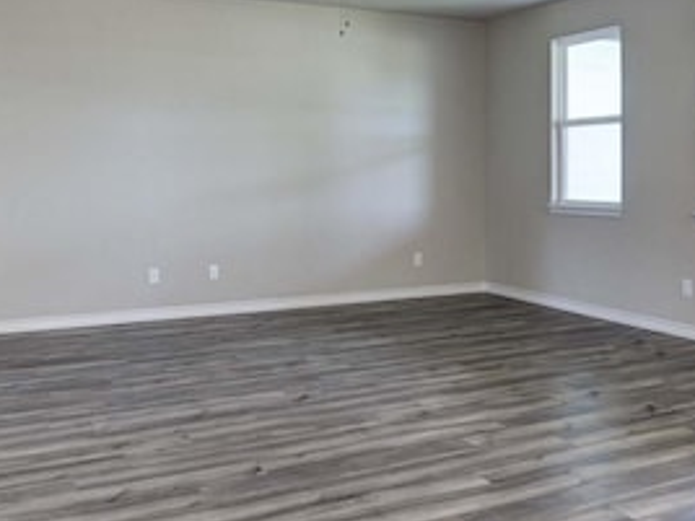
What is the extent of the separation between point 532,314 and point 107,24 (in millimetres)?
4192

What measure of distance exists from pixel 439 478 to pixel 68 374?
2.66 meters

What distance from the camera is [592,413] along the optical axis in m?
4.01

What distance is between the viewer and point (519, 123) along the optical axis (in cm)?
736

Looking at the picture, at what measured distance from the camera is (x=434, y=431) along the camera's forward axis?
3.80m

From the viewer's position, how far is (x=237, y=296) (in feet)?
22.9

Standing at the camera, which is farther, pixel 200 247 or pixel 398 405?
pixel 200 247

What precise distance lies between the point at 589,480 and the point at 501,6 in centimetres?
496

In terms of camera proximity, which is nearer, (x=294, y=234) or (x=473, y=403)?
(x=473, y=403)

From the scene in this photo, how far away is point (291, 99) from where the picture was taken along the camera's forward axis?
7.01 m

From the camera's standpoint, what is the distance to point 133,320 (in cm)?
659

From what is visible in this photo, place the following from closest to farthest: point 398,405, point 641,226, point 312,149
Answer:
1. point 398,405
2. point 641,226
3. point 312,149

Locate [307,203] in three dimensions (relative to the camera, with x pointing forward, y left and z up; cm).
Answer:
(718, 35, 53)

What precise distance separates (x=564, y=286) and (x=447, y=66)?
7.91 feet

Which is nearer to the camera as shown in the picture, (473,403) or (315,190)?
(473,403)

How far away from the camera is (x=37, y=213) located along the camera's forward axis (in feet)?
20.6

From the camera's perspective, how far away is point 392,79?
7382mm

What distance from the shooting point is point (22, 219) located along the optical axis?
6.25m

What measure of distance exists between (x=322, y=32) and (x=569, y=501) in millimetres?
5115

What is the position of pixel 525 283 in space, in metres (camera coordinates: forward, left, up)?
(7.45, -1.68, -0.20)

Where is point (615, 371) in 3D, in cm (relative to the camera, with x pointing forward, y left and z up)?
(479, -162, -66)

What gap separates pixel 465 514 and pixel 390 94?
5.10m

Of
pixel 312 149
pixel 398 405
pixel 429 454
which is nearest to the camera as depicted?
pixel 429 454
